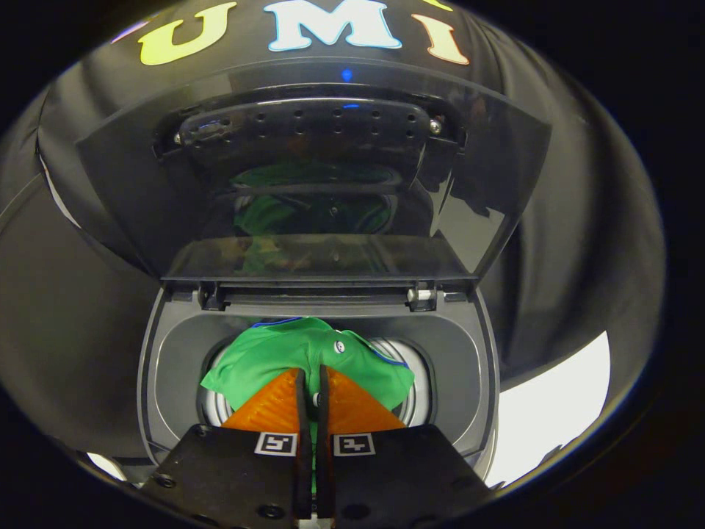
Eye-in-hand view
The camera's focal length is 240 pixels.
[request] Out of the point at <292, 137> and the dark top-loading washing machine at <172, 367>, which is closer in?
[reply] the point at <292, 137>
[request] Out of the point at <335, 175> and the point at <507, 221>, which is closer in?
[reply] the point at <335, 175>
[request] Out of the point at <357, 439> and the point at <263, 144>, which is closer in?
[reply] the point at <357, 439>
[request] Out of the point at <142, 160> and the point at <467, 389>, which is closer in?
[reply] the point at <142, 160>
